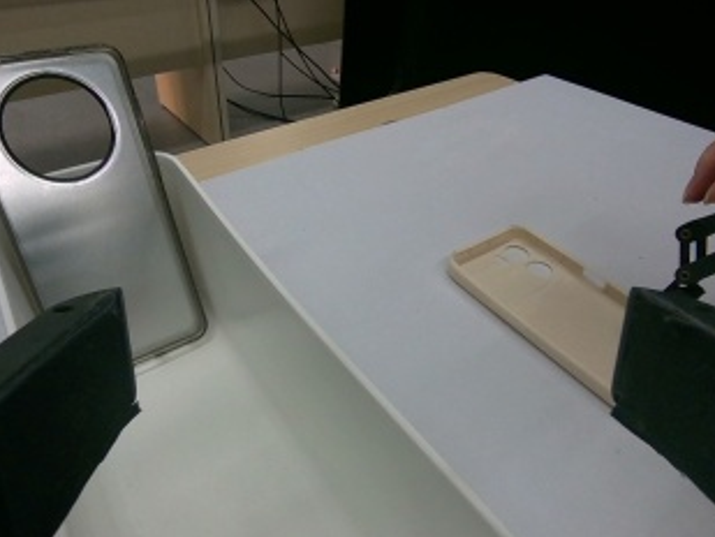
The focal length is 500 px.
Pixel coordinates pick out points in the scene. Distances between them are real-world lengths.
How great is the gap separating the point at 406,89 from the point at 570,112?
1.04 metres

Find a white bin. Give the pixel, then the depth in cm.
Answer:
(341, 373), 17.6 cm

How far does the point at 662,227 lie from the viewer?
0.42 meters

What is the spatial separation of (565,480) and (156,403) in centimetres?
20.7

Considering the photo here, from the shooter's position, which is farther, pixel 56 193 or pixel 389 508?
pixel 56 193

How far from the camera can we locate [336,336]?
0.30 meters

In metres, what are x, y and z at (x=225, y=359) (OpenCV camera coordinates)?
(-0.075, 0.052, 0.282)

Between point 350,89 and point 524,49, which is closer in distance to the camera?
point 524,49

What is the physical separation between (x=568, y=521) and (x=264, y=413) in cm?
15.0

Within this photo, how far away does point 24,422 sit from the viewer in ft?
0.20

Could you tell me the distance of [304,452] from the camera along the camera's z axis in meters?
0.24

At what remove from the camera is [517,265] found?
367 millimetres

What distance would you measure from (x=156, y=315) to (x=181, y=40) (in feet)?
5.02

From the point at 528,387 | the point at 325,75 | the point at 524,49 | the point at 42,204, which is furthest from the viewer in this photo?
the point at 325,75

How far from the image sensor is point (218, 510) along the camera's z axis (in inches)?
8.61

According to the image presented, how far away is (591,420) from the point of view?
269mm

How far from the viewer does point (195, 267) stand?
287 mm

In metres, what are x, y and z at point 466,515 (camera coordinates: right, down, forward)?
(0.030, 0.069, 0.141)

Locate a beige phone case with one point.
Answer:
[547, 295]

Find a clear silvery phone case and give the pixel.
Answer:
[82, 223]
